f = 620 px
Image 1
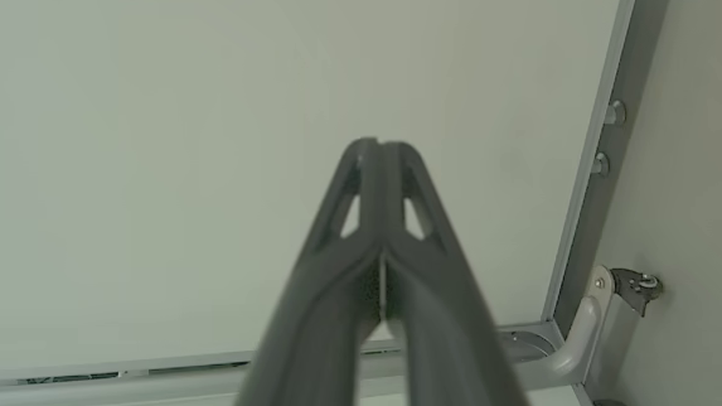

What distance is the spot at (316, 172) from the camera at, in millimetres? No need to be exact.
817 millimetres.
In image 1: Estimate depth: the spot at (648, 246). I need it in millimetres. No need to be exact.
862 millimetres.
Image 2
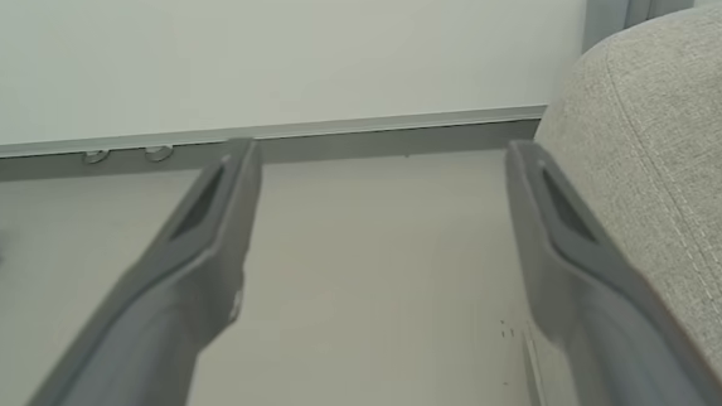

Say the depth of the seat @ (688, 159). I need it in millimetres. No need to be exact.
285 millimetres.
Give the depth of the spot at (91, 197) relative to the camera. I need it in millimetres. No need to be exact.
821 millimetres.
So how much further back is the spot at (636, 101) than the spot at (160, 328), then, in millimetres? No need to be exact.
250 millimetres.
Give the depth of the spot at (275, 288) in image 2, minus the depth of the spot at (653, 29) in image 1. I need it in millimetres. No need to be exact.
-108 millimetres.
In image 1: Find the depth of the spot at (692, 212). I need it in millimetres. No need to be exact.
758 millimetres.
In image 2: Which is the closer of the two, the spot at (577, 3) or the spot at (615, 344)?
The spot at (615, 344).
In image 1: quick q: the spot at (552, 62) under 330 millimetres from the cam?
No.
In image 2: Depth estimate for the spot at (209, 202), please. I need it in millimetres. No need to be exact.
96 millimetres.
